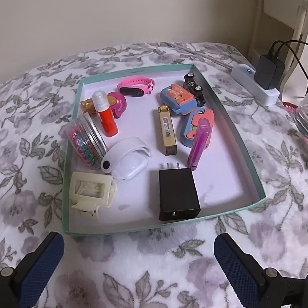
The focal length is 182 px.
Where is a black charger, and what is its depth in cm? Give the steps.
Location: (177, 194)
Edges: (177, 168), (180, 220)
Size in pixels = √((180 - 177)² + (220 - 168)²) = 52 px
Actual size ≈ 5.6 cm
Depth = focal length × actual size / size in pixels = 182 × 5.6 / 52 = 19.6 cm
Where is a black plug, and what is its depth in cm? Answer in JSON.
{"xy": [269, 72], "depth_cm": 22.1}
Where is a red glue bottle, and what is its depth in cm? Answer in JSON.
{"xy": [106, 116], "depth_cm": 22.7}
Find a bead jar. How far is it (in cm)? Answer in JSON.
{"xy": [85, 141], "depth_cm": 19.4}
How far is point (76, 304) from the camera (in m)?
0.166
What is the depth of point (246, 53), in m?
0.439
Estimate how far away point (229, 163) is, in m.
0.225
